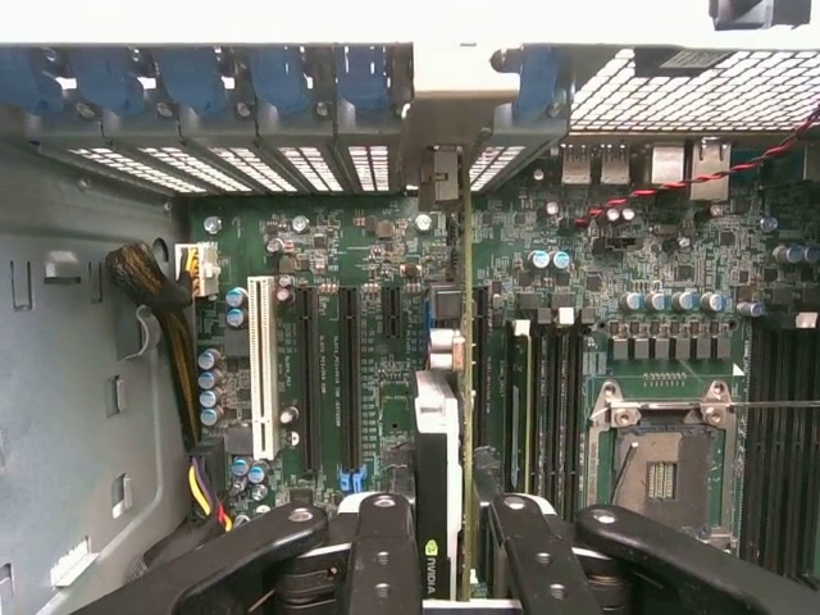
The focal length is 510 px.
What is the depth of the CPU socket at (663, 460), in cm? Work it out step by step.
Physical size ≈ 7.6 cm
Edge pixels: (587, 457), (733, 464)
Size in pixels = sqrt((733 - 587)^2 + (464 - 457)^2) = 146 px
Distance from the camera = focal length * physical size / size in pixels = 510 * 7.6 / 146 = 26.5 cm
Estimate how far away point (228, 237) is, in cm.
24.0
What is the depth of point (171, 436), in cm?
23.1
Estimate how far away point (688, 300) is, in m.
0.24
